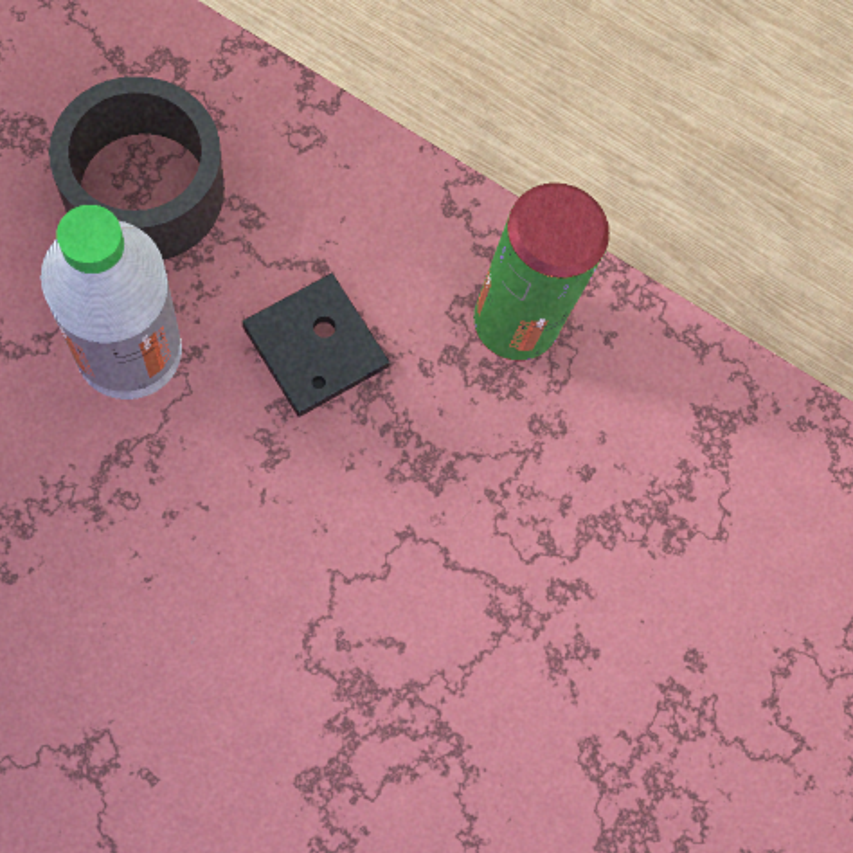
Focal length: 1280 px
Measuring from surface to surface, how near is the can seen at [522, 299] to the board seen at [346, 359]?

57 mm.

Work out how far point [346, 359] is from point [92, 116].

207 mm.

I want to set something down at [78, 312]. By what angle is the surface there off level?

60 deg.

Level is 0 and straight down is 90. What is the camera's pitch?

72 deg.

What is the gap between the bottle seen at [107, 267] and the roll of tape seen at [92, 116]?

25 mm.

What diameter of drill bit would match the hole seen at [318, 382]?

8 mm.

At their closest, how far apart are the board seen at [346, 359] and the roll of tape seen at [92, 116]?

60 mm.

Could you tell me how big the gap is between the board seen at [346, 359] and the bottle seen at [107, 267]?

37 mm.

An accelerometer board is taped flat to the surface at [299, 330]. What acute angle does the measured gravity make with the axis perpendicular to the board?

0 deg.

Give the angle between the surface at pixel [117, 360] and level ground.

90 deg.

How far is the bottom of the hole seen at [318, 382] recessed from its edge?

8 mm.

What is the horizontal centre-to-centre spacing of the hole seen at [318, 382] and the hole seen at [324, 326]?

35 mm.

